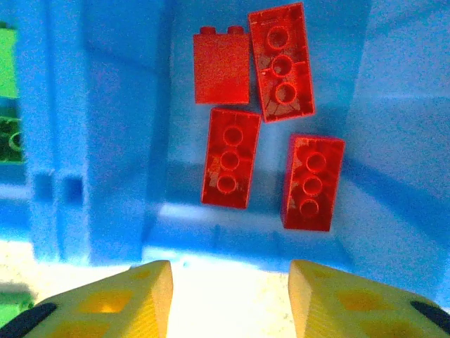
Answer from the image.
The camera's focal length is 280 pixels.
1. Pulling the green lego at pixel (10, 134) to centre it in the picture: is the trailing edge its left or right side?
Left.
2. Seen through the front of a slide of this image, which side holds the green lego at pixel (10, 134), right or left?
Left.
